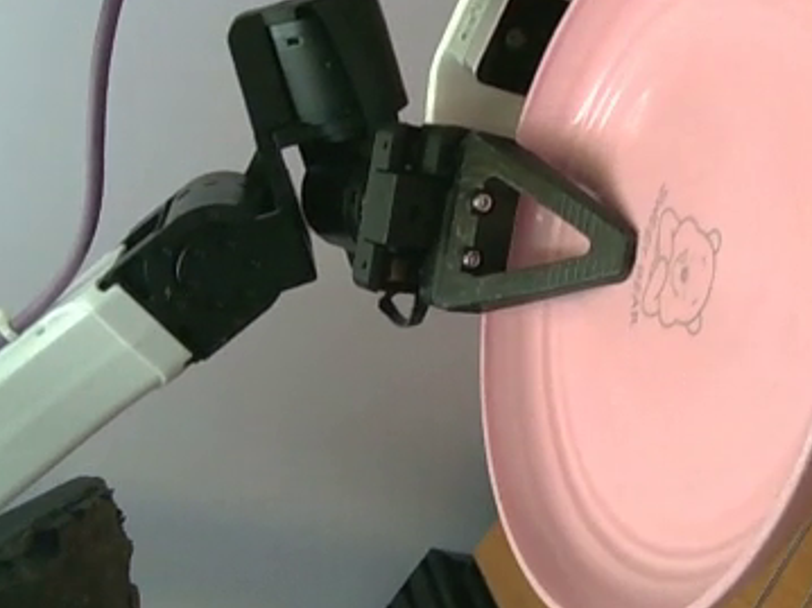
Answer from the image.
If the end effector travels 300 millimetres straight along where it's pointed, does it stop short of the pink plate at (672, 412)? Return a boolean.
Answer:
False
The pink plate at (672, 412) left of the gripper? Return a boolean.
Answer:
False
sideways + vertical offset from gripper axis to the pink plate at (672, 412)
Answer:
Right: 37 millimetres and down: 92 millimetres
